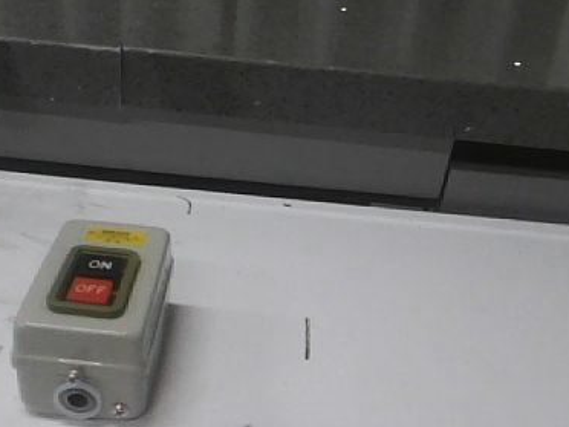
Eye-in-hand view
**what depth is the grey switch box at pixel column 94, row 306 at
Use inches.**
Looks like 12.4 inches.

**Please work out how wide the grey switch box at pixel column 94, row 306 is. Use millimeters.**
It's about 67 millimeters across.

